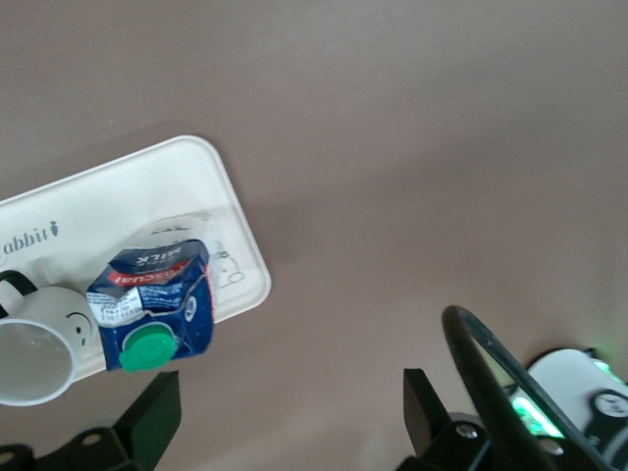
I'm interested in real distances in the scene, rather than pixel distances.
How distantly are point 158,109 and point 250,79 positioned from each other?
0.336 ft

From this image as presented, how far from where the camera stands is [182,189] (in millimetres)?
422

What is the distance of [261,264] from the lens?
1.534 ft

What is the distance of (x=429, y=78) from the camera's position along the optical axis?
451mm

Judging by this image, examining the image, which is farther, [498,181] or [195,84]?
[498,181]

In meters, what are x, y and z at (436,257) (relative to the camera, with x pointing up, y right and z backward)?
(-0.029, 0.167, -0.529)

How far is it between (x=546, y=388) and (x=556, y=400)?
0.023m

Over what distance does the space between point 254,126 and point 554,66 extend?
15.36 inches

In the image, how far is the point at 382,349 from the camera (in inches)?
21.89

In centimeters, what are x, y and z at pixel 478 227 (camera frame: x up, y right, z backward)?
(1.4, 22.6, -52.8)

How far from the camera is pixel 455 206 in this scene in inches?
20.11

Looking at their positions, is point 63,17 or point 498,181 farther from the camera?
point 498,181

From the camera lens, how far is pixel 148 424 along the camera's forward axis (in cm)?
12.1

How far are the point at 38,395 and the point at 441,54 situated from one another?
22.27 inches

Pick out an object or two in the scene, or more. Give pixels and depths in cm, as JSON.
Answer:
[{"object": "cup", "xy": [34, 358], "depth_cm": 39.9}, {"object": "milk", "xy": [158, 299], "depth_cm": 25.5}, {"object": "tray", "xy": [148, 196], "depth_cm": 41.7}]

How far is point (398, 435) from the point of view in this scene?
2.022ft

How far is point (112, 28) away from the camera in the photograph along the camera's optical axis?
36.8 cm

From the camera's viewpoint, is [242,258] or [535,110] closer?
[242,258]
